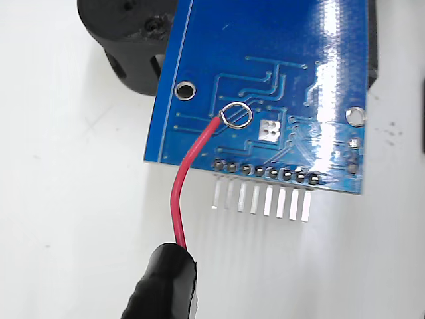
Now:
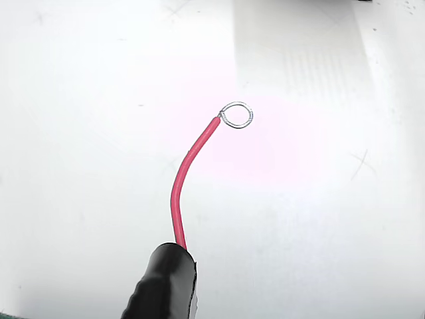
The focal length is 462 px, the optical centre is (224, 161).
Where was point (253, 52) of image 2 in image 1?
[161, 196]
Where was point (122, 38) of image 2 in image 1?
[35, 158]
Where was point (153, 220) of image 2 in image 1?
out of view
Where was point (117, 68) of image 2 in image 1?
[29, 196]
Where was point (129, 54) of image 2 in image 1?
[40, 181]
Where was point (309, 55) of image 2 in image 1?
[224, 206]
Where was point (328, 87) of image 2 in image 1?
[236, 252]
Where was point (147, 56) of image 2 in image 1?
[56, 186]
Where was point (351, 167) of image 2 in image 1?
out of view
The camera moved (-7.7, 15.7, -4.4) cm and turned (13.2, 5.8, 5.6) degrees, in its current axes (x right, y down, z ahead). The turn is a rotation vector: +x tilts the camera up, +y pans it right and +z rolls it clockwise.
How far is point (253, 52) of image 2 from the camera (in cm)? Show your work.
In image 1: (161, 196)
Lens distortion: small
Corrected for the turn = (161, 196) rotated by (-13.2, -5.8, -5.6) degrees = (118, 318)
Disparity in y = 318 − 52 = 266 px
Pixels from centre = 318 − 161 = 157 px
Depth = (focal length × move down − pixels from centre × move ahead) ÷ disparity = (462 × 15.7 − 157 × (-4.4)) ÷ 266 = (7253.4 − (-690.8)) ÷ 266 = 7944.2 ÷ 266 = 29.9 cm
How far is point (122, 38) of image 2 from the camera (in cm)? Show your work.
In image 1: (35, 158)
Lens distortion: too large to triangulate
Depth by eye ≈ 29.8 cm
